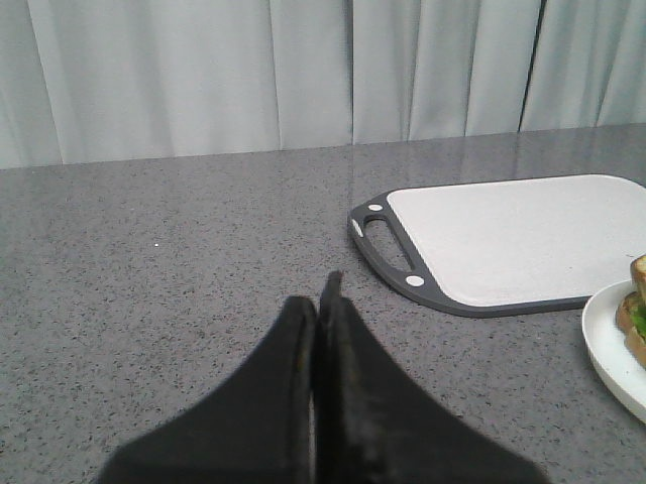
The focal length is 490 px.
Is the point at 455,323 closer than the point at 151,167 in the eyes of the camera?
Yes

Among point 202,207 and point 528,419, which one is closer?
point 528,419

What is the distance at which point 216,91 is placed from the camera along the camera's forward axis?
0.712m

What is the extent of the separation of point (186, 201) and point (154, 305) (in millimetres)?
211

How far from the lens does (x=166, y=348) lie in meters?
0.360

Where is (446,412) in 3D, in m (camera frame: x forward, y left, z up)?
(0.072, -0.018, -0.028)

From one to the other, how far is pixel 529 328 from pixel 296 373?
0.334 meters

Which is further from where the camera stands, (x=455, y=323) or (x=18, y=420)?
(x=455, y=323)

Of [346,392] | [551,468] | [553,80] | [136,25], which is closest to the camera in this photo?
[346,392]

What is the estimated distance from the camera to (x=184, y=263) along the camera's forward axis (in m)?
0.464

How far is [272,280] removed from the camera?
436 mm

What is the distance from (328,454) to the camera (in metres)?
0.084

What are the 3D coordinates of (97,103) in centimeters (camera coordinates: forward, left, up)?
(69.0, 31.3, 16.1)

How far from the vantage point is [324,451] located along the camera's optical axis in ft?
0.294

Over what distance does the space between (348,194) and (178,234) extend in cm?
20.7

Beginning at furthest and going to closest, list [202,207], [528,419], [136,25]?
[136,25] > [202,207] > [528,419]

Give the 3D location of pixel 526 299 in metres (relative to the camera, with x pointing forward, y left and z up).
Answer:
(0.394, -0.160, -0.064)

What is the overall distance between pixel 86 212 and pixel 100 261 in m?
0.127

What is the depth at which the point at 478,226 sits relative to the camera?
0.511m

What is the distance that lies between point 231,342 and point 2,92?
1.738 ft

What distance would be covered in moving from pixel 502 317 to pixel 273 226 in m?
0.251

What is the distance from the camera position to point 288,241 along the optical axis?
0.498 meters

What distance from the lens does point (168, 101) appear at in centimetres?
70.8
